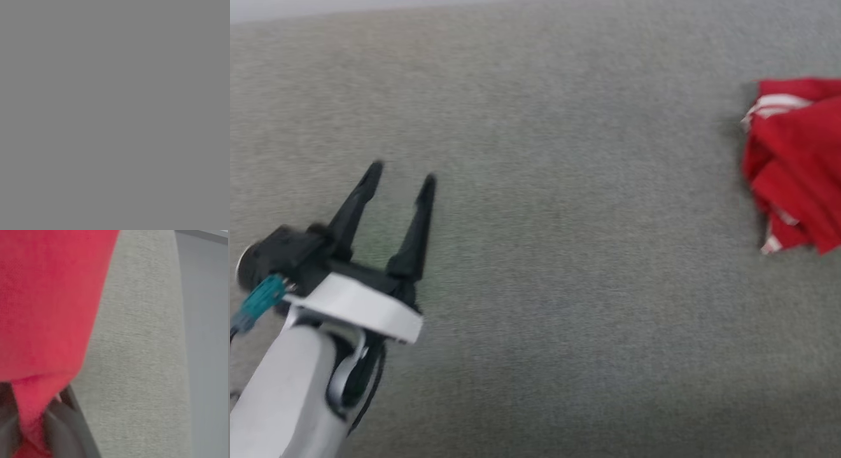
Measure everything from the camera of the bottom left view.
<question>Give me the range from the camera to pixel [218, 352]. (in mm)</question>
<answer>824 millimeters.</answer>
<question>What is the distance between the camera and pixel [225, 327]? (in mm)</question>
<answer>855 millimeters.</answer>
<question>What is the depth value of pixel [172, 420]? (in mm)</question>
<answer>249 millimeters.</answer>
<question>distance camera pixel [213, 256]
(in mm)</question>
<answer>907 millimeters.</answer>
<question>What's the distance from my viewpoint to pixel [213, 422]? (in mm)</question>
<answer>763 millimeters.</answer>
